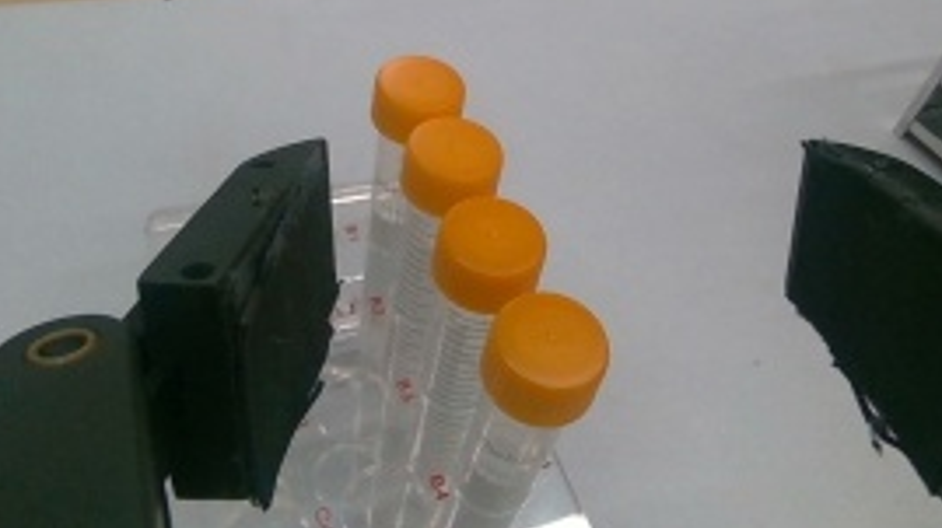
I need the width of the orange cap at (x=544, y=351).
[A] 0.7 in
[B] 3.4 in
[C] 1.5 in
[A]
